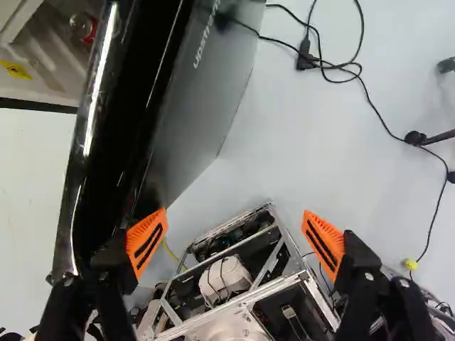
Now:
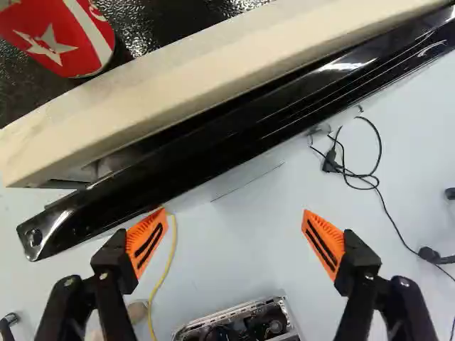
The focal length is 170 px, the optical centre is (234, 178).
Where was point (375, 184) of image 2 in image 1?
[357, 72]
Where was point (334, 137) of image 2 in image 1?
[306, 21]
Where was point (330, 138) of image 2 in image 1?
[301, 24]
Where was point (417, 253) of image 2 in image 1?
[403, 139]
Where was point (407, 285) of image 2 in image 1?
on the gripper
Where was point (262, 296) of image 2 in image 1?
[252, 206]
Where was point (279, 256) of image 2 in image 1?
[262, 170]
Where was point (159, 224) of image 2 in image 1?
on the gripper
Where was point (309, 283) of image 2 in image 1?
[294, 188]
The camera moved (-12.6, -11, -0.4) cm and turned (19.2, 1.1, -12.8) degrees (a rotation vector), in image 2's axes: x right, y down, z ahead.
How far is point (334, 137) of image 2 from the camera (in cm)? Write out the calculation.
Same point in image 1: (306, 21)
Lens distortion: too large to triangulate
Depth by eye ≈ 94.8 cm
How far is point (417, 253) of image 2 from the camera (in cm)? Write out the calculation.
Same point in image 1: (403, 139)
Lens distortion: too large to triangulate
Depth by eye ≈ 88.6 cm
